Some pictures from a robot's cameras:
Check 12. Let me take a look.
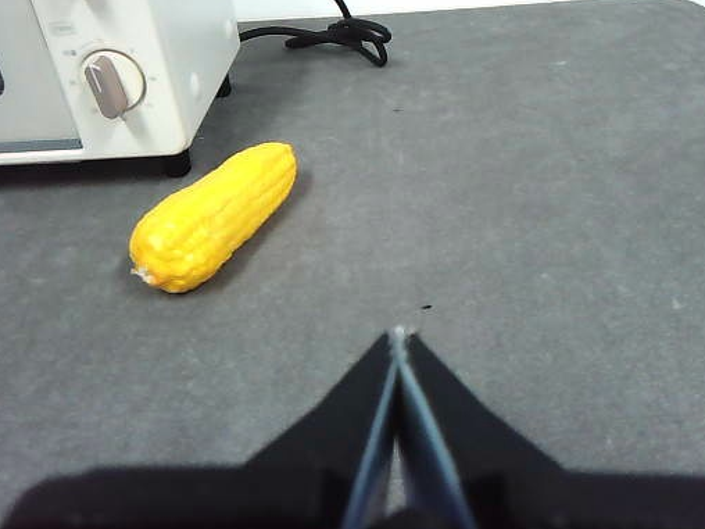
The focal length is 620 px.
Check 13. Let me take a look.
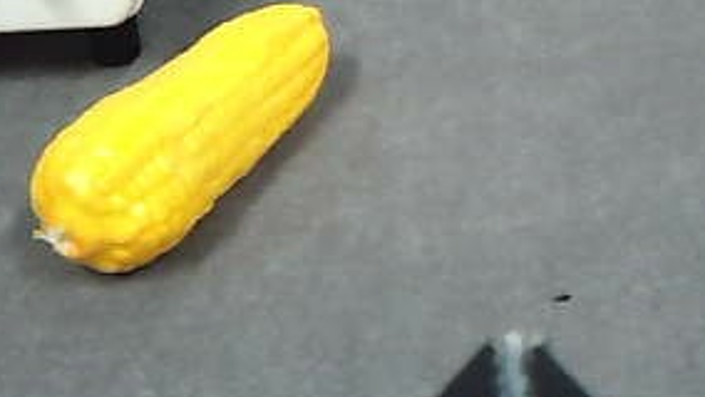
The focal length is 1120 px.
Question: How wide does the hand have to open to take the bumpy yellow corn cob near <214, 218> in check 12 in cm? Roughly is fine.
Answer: about 4 cm

